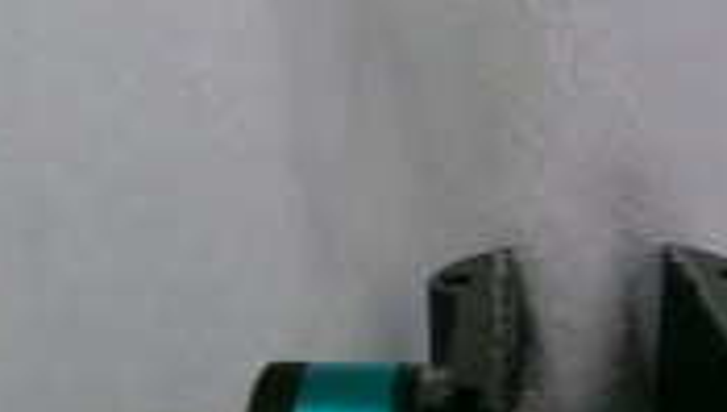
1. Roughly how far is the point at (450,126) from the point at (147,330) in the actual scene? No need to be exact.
3 in.
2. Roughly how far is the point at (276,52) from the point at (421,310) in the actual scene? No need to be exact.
3 in.
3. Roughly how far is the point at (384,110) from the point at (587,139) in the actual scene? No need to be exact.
2 in.
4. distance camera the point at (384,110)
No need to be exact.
7 in.
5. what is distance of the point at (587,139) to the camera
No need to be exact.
5 in.
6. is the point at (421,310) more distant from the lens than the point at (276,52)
No.
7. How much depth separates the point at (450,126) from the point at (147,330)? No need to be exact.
1 in.
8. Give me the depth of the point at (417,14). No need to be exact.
6 in.
